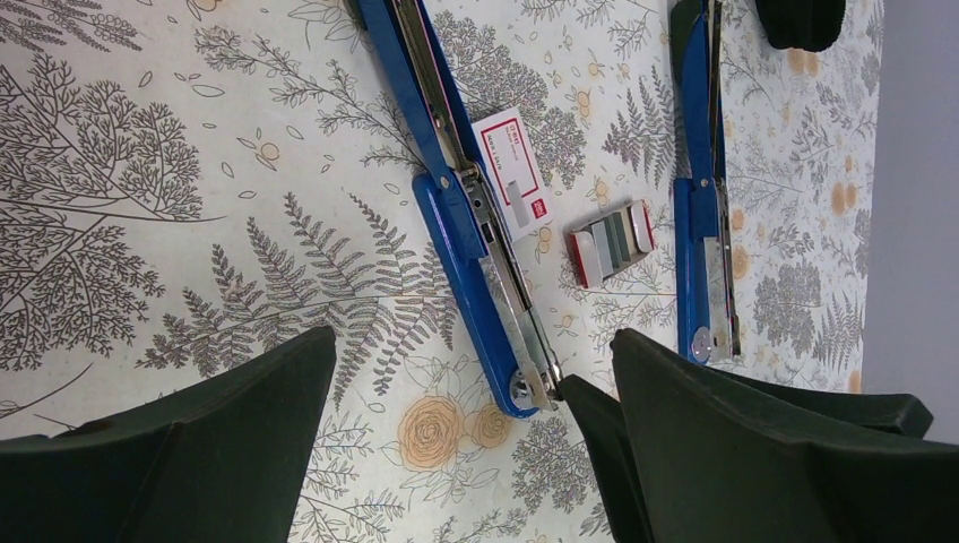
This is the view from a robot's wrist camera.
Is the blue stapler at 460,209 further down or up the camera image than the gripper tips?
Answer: The blue stapler at 460,209 is further up in the camera image.
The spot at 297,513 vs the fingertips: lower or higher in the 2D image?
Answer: In the 2D image, the spot at 297,513 appears lower than the fingertips.
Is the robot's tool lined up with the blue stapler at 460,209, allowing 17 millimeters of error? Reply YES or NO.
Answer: NO.
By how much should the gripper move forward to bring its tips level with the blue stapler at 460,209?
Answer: Still 95 millimeters.
